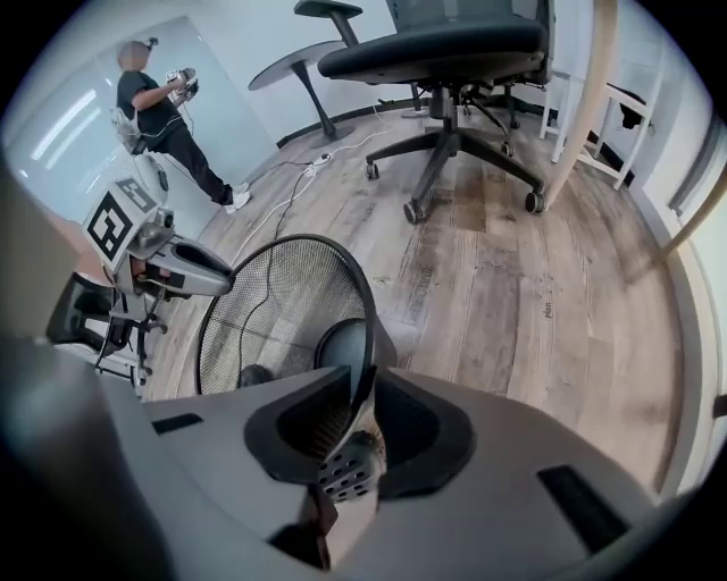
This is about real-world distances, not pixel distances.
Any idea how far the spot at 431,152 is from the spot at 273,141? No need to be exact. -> 223 centimeters
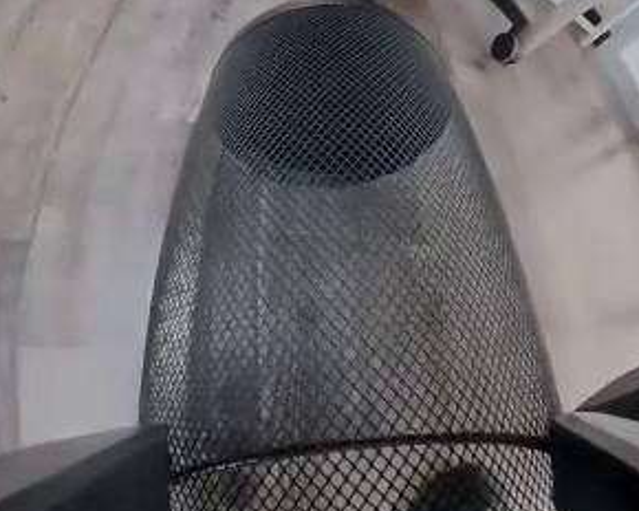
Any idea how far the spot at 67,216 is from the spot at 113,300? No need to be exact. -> 9 centimeters
